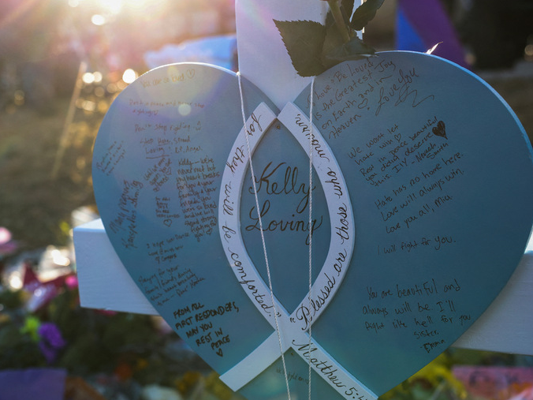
Estimate the true distance between the point at (320, 258) and the green leaf seen at (303, 45). In centimetres, please.
The distance is about 19.1 cm.
Find the depth of the point at (320, 258). In centimetres, please.
Maybe 70.5 cm.
Checking: how far is the green leaf seen at (303, 45) from my camera right now? In centimetres, please.
Close to 67.1 cm.
